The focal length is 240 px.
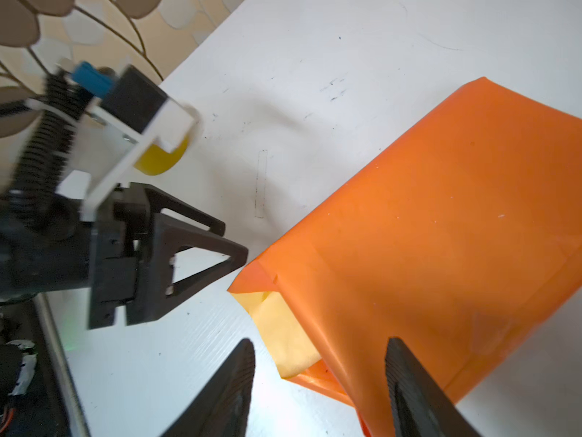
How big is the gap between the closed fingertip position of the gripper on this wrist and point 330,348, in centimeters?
5.1

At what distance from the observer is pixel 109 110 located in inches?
6.33

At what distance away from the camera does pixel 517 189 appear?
12.7cm

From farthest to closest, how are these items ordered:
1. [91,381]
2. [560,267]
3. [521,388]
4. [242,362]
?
[91,381] → [521,388] → [560,267] → [242,362]

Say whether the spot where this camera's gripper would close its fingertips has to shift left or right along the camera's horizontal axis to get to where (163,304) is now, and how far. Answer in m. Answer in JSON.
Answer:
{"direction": "left", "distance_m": 0.097}

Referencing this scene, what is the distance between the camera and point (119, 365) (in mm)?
287

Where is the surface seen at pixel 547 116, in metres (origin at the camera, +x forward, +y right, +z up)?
(0.131, 0.159, 0.059)

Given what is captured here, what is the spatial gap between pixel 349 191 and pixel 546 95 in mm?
242

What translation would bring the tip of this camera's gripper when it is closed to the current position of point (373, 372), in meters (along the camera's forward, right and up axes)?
(0.032, 0.033, -0.028)

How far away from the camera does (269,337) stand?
232mm

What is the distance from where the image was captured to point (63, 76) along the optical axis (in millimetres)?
169

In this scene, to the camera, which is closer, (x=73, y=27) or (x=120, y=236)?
(x=120, y=236)

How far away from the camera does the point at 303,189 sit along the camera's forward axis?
0.914 feet

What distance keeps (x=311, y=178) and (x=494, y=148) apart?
0.175m

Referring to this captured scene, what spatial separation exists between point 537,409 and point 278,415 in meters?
0.189

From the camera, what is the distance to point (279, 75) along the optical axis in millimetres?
364

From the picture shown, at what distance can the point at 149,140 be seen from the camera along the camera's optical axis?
17.4cm

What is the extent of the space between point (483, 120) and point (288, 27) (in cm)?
36.9

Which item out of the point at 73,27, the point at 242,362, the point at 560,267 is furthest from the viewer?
the point at 73,27

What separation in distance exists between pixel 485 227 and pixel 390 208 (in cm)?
5.4

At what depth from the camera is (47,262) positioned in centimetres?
16.2

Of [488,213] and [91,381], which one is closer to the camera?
[488,213]

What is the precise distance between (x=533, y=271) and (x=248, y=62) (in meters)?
0.437

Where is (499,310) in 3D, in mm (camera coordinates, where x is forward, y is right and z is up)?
(113, 107, -44)

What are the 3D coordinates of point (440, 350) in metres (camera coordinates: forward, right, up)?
(0.118, 0.077, -0.064)

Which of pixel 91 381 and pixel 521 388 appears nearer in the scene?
pixel 521 388

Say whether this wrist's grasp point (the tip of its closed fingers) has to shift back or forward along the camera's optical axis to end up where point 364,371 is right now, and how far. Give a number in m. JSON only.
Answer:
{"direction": "forward", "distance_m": 0.034}
